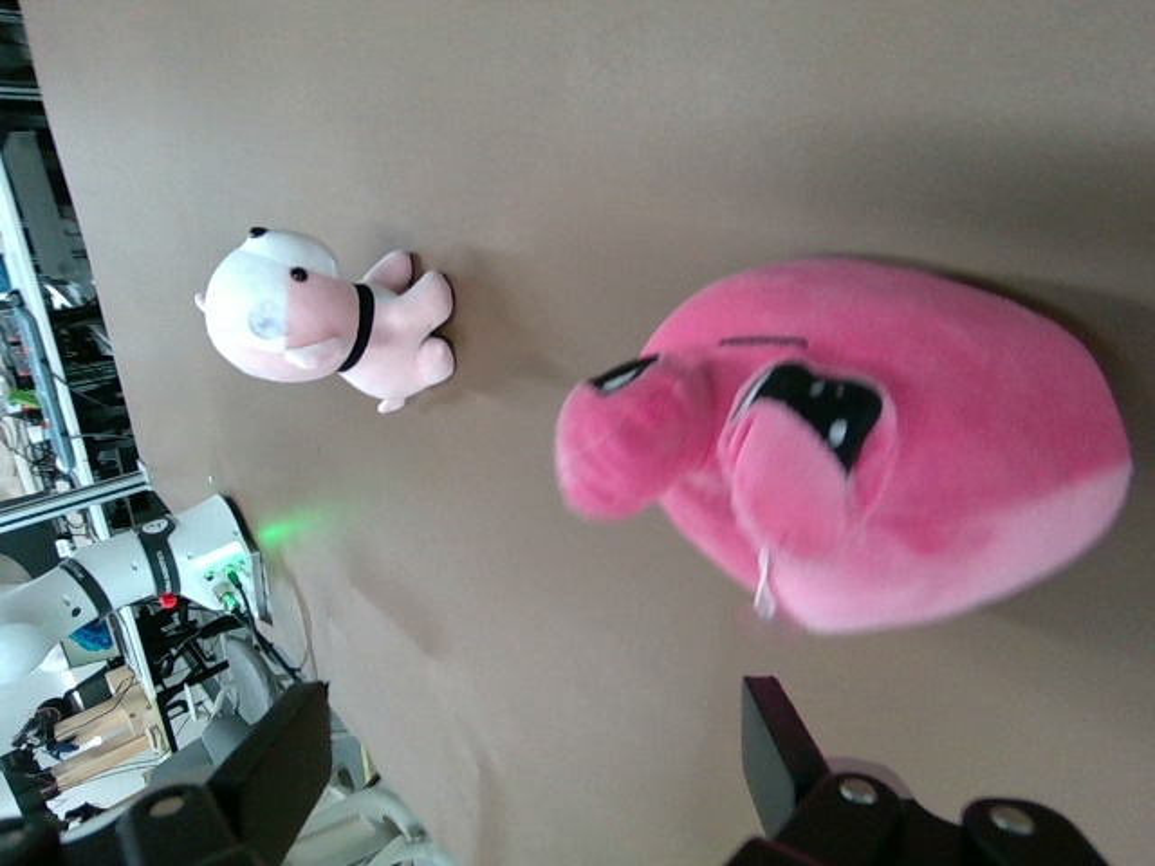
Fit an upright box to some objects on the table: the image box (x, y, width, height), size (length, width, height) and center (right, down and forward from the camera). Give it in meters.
1. pink plush toy: [556, 260, 576, 371], [0.136, 0.126, 0.182], [0.105, -0.002, 0.257] m

